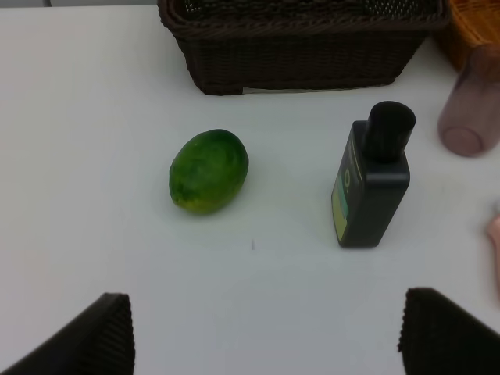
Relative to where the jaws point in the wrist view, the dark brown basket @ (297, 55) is 12 mm up.
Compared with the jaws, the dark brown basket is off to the right.
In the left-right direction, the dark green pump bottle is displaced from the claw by 85 mm to the right.
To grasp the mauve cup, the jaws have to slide right.
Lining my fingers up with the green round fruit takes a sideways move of 38 mm to the left.
